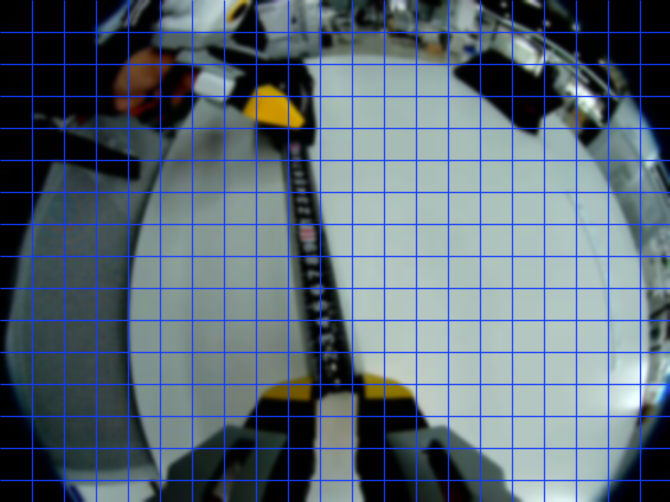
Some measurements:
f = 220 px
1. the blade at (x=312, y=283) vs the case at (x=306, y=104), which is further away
It's the case.
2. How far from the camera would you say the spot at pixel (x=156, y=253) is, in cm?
16 cm, roughly.
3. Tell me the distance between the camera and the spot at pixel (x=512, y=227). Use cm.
Depth: 16 cm.
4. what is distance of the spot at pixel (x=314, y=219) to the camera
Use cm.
I'd say 14 cm.
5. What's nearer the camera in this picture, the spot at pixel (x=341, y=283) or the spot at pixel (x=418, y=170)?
The spot at pixel (x=341, y=283) is closer.
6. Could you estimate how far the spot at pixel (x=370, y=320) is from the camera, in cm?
14 cm.
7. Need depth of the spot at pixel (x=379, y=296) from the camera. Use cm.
Approximately 14 cm.
